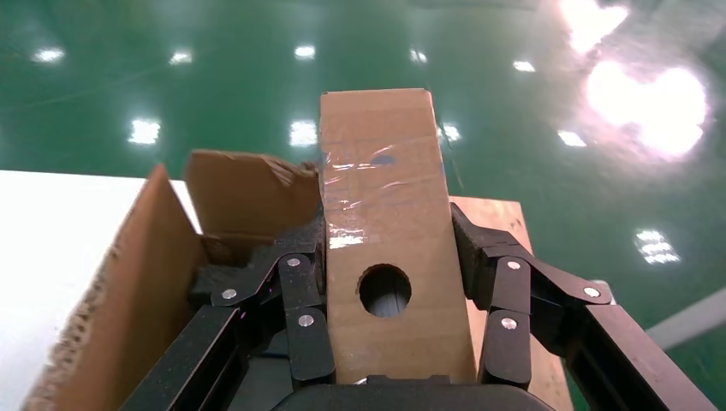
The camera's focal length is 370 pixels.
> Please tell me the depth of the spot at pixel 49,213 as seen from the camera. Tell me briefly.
Roughly 57.0cm from the viewpoint.
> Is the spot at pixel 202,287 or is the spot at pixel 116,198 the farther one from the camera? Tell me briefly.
Looks like the spot at pixel 116,198.
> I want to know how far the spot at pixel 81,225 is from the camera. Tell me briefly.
That's 56.4cm.
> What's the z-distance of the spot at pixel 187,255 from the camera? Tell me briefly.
47.7cm, roughly.
